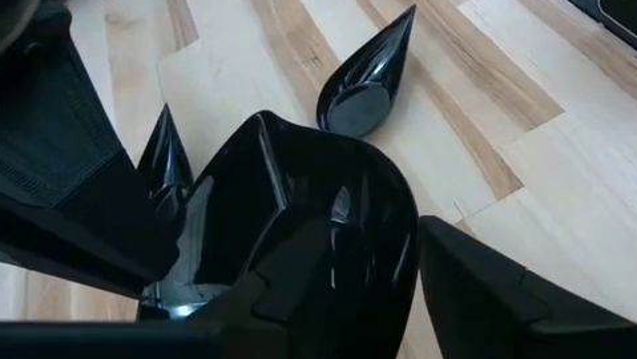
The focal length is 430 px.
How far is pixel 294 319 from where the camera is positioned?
0.210 feet

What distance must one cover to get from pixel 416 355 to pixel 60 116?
16.6cm

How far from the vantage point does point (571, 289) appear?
183 mm

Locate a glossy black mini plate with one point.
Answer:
[375, 213]

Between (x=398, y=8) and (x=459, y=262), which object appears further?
(x=398, y=8)

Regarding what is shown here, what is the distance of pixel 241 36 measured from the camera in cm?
35.3

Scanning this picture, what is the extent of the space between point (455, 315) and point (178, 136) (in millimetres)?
244

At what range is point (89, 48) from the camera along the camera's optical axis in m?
0.426

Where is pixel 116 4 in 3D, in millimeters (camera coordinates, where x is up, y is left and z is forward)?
(184, 212, 454)

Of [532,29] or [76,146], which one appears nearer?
[76,146]

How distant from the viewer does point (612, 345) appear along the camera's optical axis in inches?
1.66

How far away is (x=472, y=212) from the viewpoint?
215mm

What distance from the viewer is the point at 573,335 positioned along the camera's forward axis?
4.8 centimetres

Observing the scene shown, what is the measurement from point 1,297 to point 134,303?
11.1cm

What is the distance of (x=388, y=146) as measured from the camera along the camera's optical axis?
0.824 ft

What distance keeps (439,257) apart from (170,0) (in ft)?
1.373

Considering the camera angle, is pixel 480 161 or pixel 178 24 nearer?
pixel 480 161

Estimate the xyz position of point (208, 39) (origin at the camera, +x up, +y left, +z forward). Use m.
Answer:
(0.120, 0.094, 0.367)
